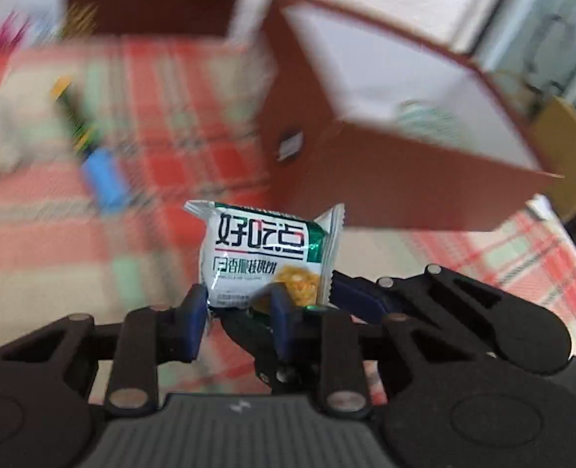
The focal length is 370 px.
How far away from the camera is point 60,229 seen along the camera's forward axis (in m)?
0.19

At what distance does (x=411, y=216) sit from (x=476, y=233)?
0.13 m

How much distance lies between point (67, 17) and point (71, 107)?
5.77 inches

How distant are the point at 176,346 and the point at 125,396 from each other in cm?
3.4

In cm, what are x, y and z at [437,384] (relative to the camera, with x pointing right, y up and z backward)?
(3.1, -3.0, -6.6)

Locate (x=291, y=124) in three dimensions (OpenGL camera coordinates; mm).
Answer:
(4, 72, -235)

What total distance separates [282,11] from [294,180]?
135 mm

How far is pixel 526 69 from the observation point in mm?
805

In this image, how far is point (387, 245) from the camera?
290mm

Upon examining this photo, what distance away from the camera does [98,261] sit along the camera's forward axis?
0.627 feet

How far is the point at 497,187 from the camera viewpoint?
0.27 meters

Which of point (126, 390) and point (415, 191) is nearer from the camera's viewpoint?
point (126, 390)

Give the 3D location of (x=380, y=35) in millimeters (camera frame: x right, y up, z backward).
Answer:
(100, 196, -327)

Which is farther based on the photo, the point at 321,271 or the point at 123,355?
the point at 321,271

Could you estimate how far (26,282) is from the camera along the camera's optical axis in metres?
0.16

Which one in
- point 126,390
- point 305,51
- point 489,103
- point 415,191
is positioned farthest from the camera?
point 489,103

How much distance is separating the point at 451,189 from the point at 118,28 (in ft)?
1.19

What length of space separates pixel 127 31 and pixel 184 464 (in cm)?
41.4

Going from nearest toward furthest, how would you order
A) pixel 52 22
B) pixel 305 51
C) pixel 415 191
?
pixel 305 51 → pixel 415 191 → pixel 52 22

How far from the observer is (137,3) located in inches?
12.20

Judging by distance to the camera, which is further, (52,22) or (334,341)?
(52,22)

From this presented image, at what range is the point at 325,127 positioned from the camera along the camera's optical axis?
0.20 m

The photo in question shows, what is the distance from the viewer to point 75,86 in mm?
256
